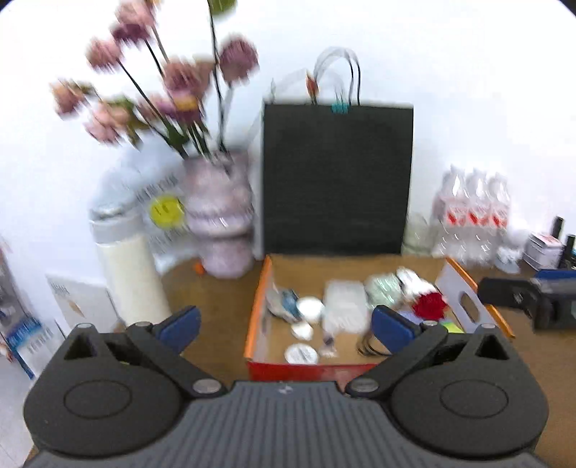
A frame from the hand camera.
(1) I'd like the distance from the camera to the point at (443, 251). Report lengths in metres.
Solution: about 0.539m
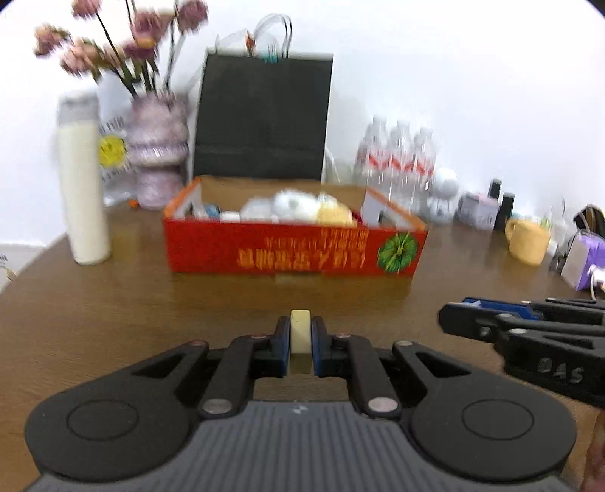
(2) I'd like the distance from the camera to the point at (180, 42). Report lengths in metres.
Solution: about 0.376m
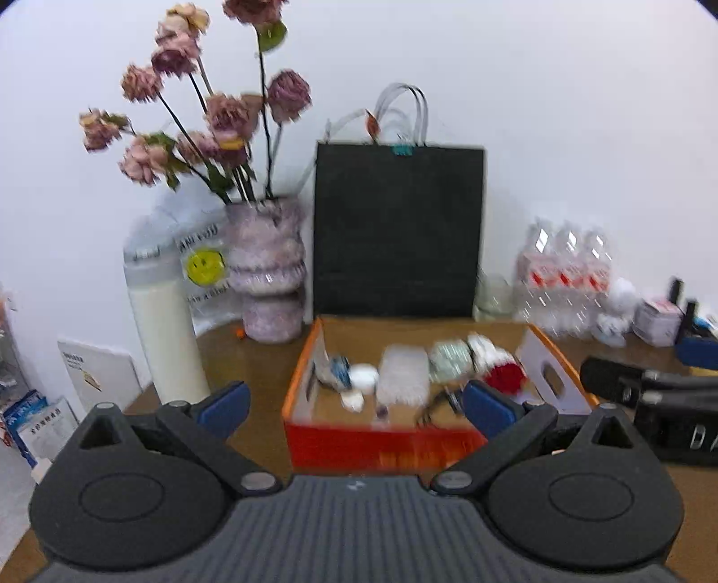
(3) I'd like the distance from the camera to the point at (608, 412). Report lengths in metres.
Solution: about 0.075m
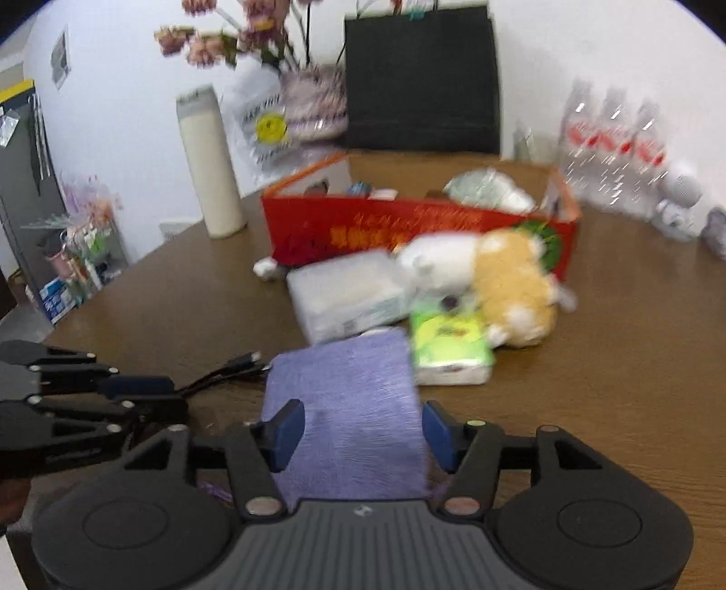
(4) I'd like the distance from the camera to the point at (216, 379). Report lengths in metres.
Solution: about 0.231m
